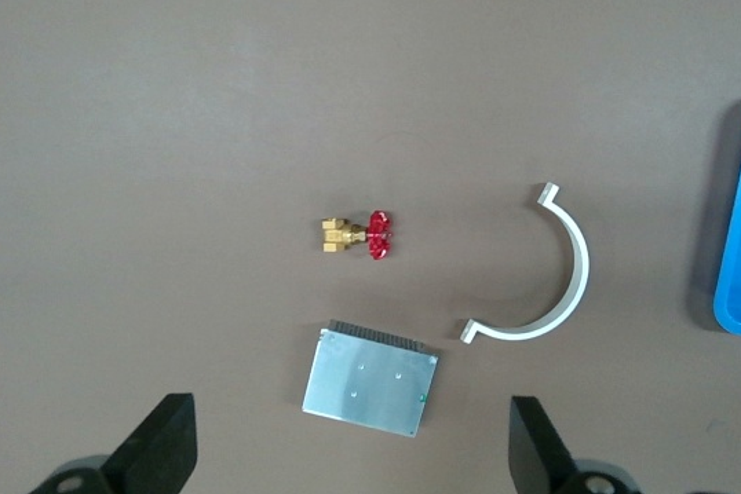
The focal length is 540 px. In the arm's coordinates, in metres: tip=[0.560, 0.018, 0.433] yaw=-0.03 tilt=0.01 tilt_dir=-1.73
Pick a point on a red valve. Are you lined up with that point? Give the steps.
Red valve: at (379, 234)
Spot straight below the gripper: (377, 246)
Gap right in the picture ≈ 0.003 m
Gap up in the picture ≈ 0.013 m
Picture right, in the arm's axes = (cos(yaw), sin(yaw)) = (cos(-0.03), sin(-0.03)) = (1.000, -0.030)
Picture up, in the arm's axes = (-sin(yaw), cos(yaw)) = (0.030, 1.000)
Move = gap right * picture right + gap up * picture up = 0.003 * (1.000, -0.030) + 0.013 * (0.030, 1.000) = (0.003, 0.013) m
Target = tip + move = (0.560, 0.018) + (0.003, 0.013) = (0.563, 0.031) m
Length of the move = sqrt(0.003^2 + 0.013^2) = 0.013 m
Lined up (within 0.02 m)? 0.013 < 0.02, so yes
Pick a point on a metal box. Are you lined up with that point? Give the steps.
Metal box: at (371, 376)
Spot straight below the gripper: (377, 246)
Gap right in the picture ≈ -0.010 m
Gap up in the picture ≈ -0.143 m
Picture right, in the arm's axes = (cos(yaw), sin(yaw)) = (cos(-0.03), sin(-0.03)) = (1.000, -0.030)
Picture up, in the arm's axes = (-sin(yaw), cos(yaw)) = (0.030, 1.000)
Move = gap right * picture right + gap up * picture up = -0.010 * (1.000, -0.030) + (-0.143) * (0.030, 1.000) = (-0.014, -0.143) m
Target = tip + move = (0.560, 0.018) + (-0.014, -0.143) = (0.546, -0.125) m
Length of the move = sqrt((-0.014)^2 + (-0.143)^2) = 0.144 m
Lined up (within 0.02 m)? 0.144 >= 0.02, so no
